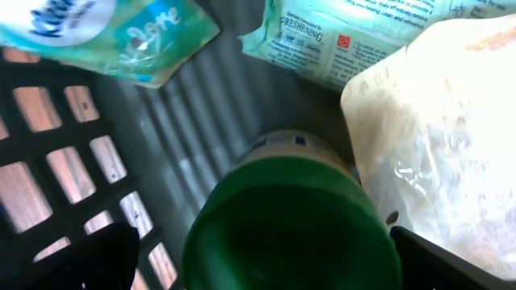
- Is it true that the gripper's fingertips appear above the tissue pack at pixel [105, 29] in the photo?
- No.
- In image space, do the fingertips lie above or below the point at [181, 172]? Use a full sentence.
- The fingertips appear below the point at [181, 172] in the camera image.
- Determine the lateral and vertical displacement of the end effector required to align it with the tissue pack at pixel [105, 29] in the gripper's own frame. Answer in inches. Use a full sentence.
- In the gripper's own frame, pointing the fingers straight at the tissue pack at pixel [105, 29] calls for a shift of 2.3 in left and 2.7 in up.
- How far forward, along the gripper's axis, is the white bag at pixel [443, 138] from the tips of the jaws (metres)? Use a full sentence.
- Projected onto the approach axis, the distance from the fingertips to the white bag at pixel [443, 138] comes to 0.021 m.
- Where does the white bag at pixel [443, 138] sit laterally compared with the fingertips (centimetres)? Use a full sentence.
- The lateral move that lines the hand up with the white bag at pixel [443, 138] is 7.2 cm right.
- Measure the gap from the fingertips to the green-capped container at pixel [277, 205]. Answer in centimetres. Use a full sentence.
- Measured from the fingertips, the green-capped container at pixel [277, 205] is 3.1 cm away.
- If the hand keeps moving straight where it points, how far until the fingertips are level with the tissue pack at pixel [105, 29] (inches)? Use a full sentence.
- For the fingertips to be even with the tissue pack at pixel [105, 29], the arm must advance 1.5 in.
